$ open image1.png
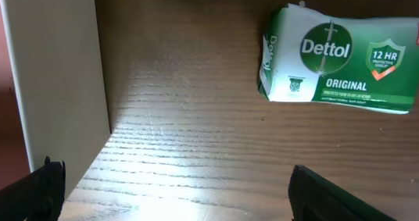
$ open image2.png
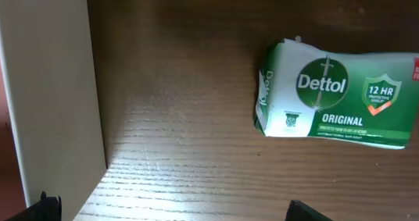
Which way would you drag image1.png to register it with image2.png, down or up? down
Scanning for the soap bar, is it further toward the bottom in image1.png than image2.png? no
